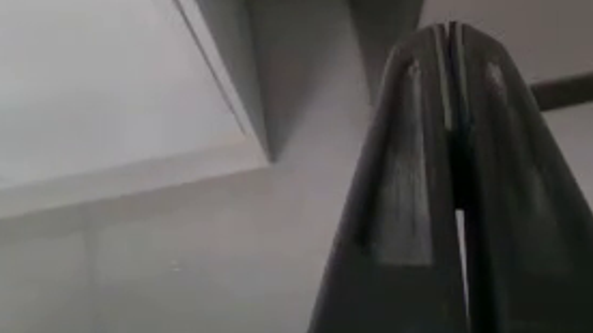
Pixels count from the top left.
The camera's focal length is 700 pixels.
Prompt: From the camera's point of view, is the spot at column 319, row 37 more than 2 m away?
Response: no

